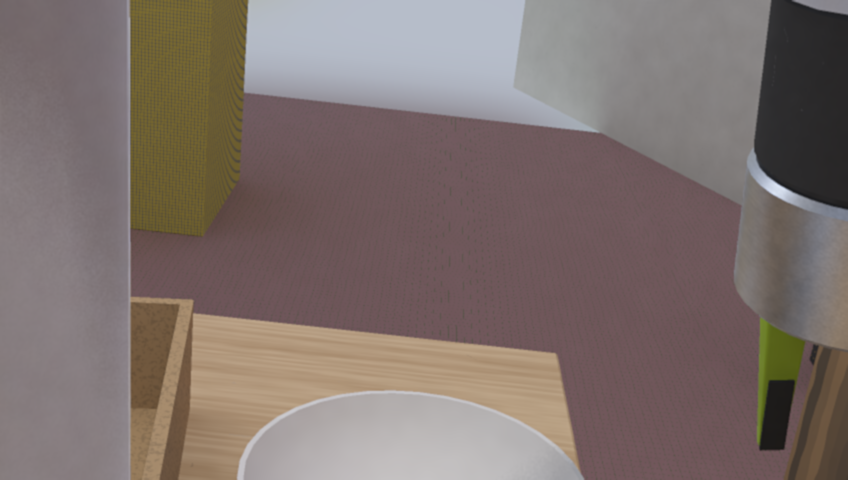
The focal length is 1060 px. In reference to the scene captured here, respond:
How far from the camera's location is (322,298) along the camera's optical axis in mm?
2964

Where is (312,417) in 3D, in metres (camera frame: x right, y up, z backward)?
(-0.062, -0.099, -0.593)

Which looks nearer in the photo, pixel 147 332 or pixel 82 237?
pixel 82 237

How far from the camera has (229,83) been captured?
344.8cm

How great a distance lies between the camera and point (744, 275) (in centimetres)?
34.7

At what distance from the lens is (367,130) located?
467.2cm

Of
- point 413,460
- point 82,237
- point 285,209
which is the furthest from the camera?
point 285,209

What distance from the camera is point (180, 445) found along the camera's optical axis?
0.599 m

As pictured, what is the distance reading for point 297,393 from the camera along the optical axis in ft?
2.304

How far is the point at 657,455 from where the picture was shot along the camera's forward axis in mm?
2372

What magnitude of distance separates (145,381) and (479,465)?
212 millimetres

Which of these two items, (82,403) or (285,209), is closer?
(82,403)

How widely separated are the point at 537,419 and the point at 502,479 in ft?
0.383

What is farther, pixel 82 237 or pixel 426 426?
pixel 426 426

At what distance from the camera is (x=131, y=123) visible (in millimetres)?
3170

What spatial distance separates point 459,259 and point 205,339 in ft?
8.551

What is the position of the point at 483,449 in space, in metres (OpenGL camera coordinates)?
(0.034, -0.119, -0.606)

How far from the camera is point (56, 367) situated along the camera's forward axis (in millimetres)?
161

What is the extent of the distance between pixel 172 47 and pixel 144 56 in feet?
0.290

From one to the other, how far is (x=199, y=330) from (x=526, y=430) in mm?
285

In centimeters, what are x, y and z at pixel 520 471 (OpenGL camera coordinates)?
(5.3, -12.8, -58.9)

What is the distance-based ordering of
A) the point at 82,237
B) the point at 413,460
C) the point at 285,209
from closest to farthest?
the point at 82,237 < the point at 413,460 < the point at 285,209

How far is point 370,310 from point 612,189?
1.642 m
